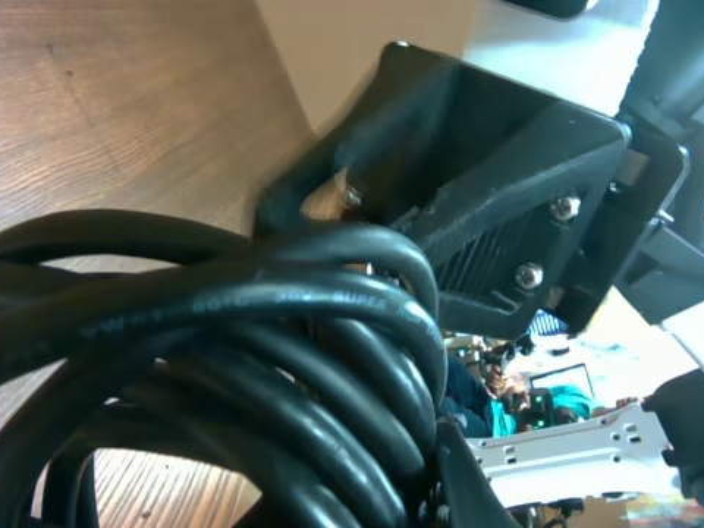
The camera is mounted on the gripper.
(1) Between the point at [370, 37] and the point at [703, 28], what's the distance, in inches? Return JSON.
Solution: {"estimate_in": 25.6}
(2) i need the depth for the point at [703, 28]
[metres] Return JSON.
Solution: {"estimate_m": 0.162}
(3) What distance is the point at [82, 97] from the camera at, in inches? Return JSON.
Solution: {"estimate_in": 14.7}
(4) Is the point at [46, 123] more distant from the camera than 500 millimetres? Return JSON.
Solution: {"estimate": false}
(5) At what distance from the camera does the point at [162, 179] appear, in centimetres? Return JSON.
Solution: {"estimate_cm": 43.4}
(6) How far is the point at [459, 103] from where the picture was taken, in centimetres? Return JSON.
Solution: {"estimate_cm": 13.4}
